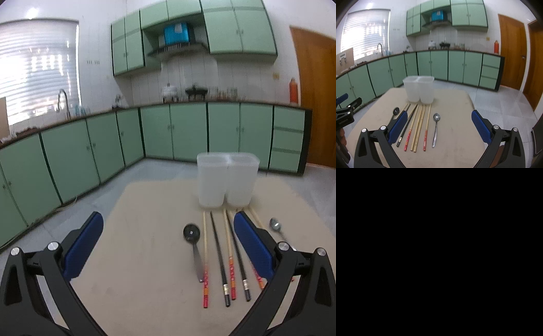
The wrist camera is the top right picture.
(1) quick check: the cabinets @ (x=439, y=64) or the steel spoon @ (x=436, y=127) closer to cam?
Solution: steel spoon
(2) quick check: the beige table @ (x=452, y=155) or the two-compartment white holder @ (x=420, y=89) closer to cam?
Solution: beige table
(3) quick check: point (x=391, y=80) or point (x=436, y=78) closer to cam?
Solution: point (x=391, y=80)
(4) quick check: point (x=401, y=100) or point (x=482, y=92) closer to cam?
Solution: point (x=401, y=100)
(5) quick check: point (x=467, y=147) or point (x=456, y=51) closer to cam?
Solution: point (x=467, y=147)
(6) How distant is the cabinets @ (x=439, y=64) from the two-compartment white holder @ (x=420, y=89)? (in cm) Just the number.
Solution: 156.0
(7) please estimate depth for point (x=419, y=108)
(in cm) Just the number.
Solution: 36.4
